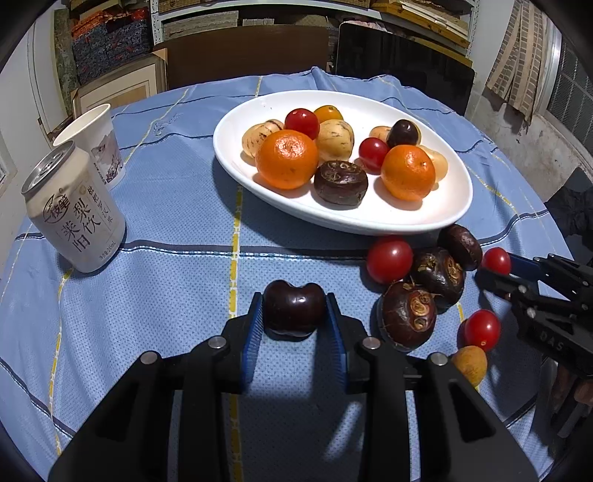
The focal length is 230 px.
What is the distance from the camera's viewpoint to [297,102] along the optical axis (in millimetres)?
260

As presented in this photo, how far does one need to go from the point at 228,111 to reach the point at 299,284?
0.285m

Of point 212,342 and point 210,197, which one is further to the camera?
point 210,197

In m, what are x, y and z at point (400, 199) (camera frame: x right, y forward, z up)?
(0.087, 0.167, 0.036)

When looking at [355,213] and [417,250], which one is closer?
[417,250]

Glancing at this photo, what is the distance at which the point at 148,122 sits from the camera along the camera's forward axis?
0.280 m

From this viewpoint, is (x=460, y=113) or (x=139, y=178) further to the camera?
(x=460, y=113)

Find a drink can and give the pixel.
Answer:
(76, 215)

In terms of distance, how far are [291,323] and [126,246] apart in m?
0.141

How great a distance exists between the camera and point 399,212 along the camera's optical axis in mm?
168

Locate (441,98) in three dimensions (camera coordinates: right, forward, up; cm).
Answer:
(117.1, 123.5, 114.8)

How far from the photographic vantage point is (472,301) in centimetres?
13.3

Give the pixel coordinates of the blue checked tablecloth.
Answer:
(178, 208)

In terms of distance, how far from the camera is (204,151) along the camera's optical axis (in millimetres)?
216

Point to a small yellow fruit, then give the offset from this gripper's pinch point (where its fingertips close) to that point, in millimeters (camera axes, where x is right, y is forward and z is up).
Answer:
[470, 365], offset (102, -44, -35)

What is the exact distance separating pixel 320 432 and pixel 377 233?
11.6 centimetres

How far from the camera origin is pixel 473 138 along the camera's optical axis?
0.298 m

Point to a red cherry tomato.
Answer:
(496, 260)

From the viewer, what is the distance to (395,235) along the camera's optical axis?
0.423 ft

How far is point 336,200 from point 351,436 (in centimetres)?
15.1

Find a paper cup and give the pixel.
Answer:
(96, 141)

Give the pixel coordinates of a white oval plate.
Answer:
(437,219)

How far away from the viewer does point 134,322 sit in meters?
0.114
